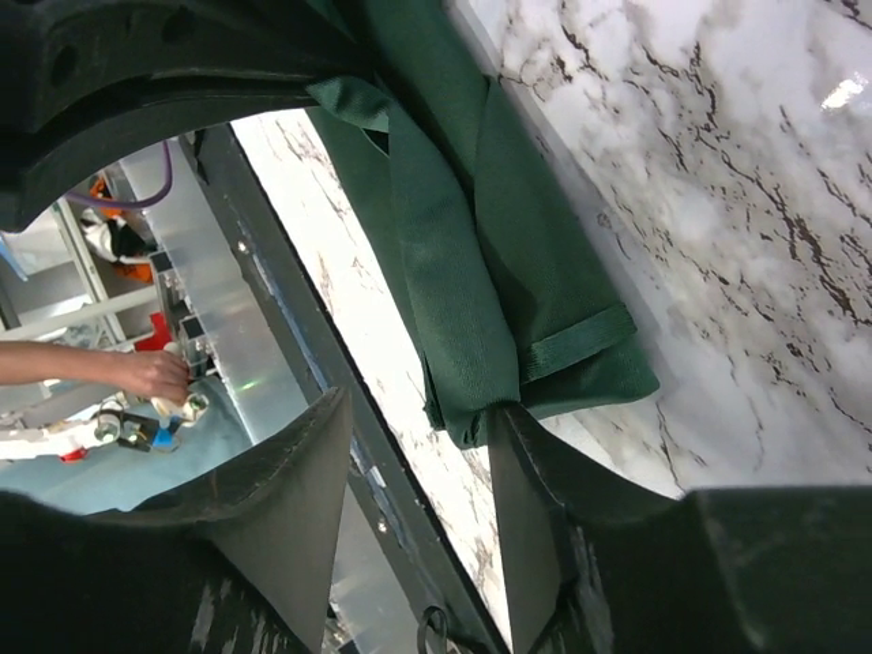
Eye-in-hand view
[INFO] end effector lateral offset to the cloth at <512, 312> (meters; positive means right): 0.026
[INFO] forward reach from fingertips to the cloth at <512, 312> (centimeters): 1.4
